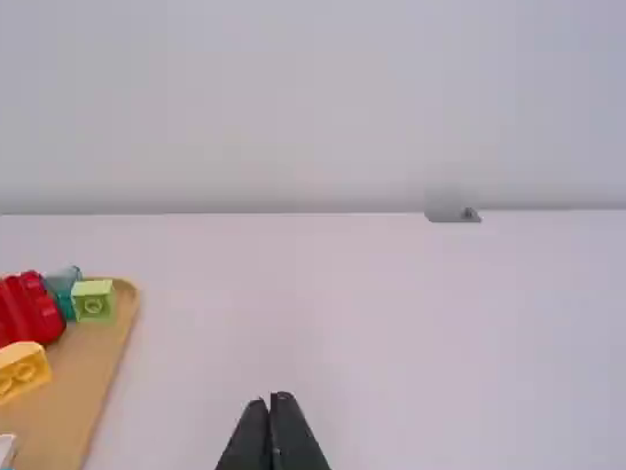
lateral delta fingertips to the yellow block located at (x=15, y=368)
(in metres) Digits only. Count left as positive.
0.179

Distance of the yellow block located at (x=15, y=368) from the lens, in metres? Digits only.
0.313

